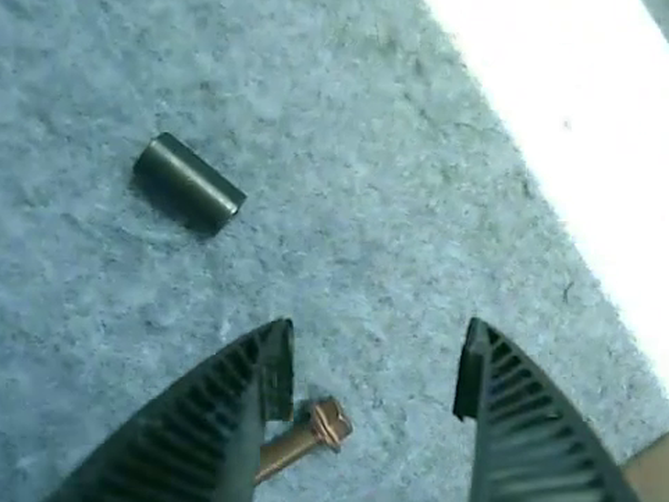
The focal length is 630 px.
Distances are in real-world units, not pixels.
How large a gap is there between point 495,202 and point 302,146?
0.251 feet

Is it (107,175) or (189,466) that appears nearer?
(189,466)

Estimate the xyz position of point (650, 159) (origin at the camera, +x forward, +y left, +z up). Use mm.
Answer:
(248, -126, 37)

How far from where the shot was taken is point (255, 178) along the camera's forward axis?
221 millimetres

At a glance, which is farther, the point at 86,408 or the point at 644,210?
the point at 644,210

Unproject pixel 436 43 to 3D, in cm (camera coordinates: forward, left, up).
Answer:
(23.1, -3.8, 7.8)

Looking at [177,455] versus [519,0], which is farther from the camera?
[519,0]

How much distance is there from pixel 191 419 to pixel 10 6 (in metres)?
0.174

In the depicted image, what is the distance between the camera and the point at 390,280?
0.231 m

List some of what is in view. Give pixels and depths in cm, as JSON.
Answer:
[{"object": "black sleeve", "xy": [189, 182], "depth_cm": 20.3}, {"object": "loose bolt", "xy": [306, 434], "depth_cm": 22.0}]

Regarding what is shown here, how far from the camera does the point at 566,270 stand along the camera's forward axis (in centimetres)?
24.4

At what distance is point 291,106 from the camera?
223 mm

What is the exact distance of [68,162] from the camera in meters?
0.211

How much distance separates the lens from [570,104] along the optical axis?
242mm

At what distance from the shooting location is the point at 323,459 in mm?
230

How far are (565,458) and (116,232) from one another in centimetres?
17.0

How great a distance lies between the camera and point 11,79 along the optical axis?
8.14 inches

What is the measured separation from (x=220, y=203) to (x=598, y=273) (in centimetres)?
14.9
